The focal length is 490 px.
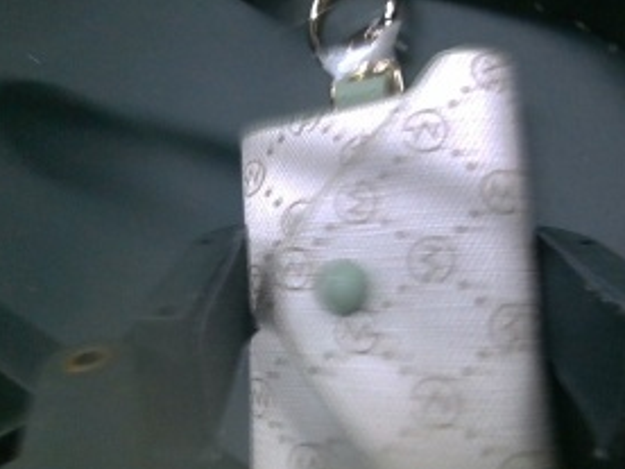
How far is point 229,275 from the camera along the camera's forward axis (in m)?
0.08

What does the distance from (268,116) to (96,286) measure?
73 millimetres

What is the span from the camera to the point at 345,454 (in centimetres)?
8.2

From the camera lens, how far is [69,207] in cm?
16.1

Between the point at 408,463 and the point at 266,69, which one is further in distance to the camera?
the point at 266,69

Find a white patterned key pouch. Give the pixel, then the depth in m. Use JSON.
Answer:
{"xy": [399, 288], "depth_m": 0.079}

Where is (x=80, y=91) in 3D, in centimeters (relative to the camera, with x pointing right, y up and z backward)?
(-7.6, 4.7, -16.5)

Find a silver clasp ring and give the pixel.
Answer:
[352,3]

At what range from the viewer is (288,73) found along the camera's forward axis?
0.443 feet

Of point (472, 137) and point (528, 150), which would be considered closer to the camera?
point (472, 137)

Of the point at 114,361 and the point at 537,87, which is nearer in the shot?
the point at 114,361

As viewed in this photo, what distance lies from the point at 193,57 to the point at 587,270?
123mm

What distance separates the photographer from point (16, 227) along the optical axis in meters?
0.17

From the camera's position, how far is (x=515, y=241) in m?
0.07

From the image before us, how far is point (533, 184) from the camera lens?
4.18 inches

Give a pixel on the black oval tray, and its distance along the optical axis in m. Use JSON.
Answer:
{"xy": [37, 186], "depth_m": 0.168}

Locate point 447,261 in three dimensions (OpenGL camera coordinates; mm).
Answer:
(21, -4, -77)

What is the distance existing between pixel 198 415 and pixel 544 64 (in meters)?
0.10

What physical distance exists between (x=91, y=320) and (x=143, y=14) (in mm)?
97

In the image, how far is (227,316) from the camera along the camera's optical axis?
0.08 meters
